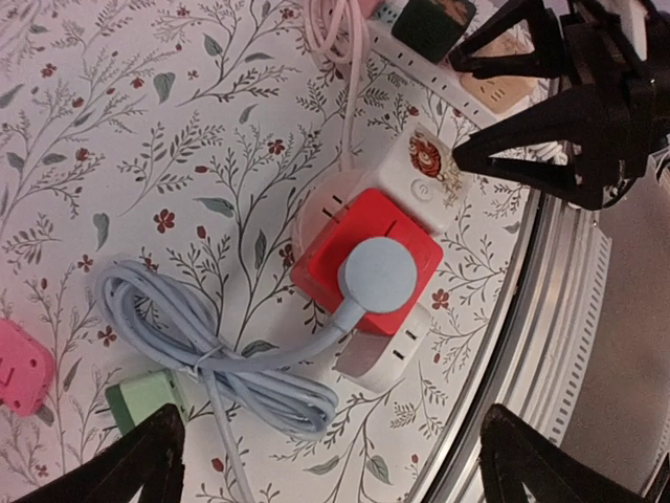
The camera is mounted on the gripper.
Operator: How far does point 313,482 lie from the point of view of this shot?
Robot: 229 millimeters
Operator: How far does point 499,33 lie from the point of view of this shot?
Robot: 178 millimeters
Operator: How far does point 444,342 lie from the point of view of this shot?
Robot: 283 millimeters
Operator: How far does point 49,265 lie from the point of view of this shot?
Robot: 207 millimeters
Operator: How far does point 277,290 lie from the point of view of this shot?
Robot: 254 millimeters
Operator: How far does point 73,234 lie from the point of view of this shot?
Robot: 217 millimeters
